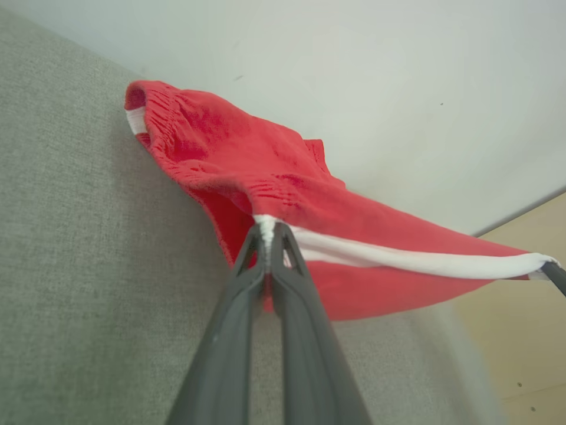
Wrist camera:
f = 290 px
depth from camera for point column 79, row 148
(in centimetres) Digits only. 17.0
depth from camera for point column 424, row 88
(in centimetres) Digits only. 60.1
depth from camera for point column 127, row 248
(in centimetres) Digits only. 15.3
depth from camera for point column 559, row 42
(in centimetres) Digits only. 60.5
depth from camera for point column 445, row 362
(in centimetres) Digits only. 40.7
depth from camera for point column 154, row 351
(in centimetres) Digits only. 13.3
